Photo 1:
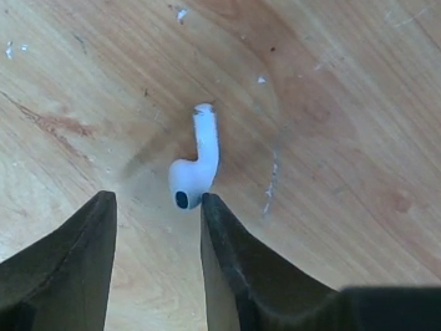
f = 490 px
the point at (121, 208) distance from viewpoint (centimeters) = 16.4
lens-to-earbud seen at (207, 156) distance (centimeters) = 15.2
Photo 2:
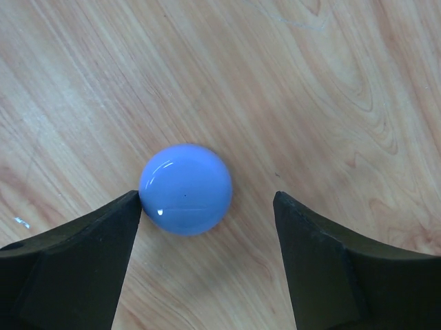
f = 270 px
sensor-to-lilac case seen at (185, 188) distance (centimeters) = 13.5
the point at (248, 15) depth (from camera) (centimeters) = 14.1
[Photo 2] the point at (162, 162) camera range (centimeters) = 13.4
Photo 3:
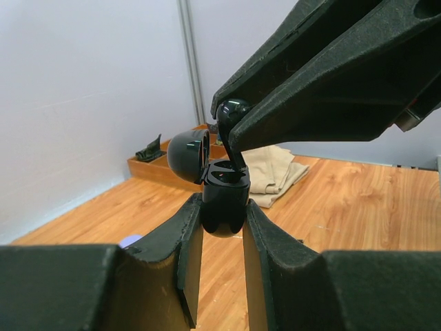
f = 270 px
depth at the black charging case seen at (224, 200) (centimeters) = 11.1
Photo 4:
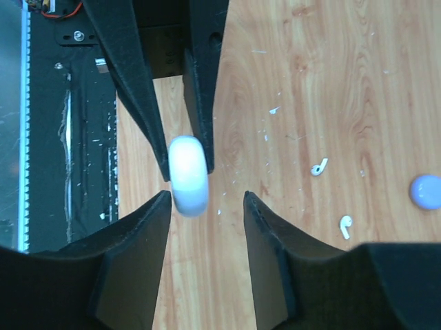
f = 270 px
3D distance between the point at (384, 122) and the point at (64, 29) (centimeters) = 49.0
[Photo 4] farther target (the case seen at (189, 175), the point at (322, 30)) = point at (322, 30)
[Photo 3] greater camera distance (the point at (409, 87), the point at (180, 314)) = point at (409, 87)
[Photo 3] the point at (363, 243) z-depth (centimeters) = 42.3
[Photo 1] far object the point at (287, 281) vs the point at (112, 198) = point at (112, 198)
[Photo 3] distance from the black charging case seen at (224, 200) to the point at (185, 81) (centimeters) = 89.5
